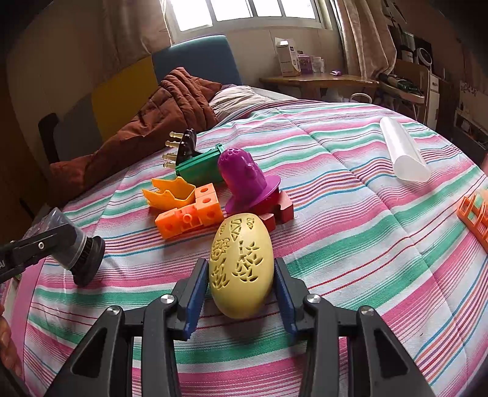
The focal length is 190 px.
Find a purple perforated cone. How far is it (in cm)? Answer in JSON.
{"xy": [244, 180], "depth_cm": 14.9}
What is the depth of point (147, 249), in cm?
16.2
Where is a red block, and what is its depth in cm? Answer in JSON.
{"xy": [281, 209], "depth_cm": 14.2}
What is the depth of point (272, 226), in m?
0.144
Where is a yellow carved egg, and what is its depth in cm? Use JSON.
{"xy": [240, 265], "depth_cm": 10.0}
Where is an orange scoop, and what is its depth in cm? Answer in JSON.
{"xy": [171, 194], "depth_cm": 17.4}
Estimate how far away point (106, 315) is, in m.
0.057
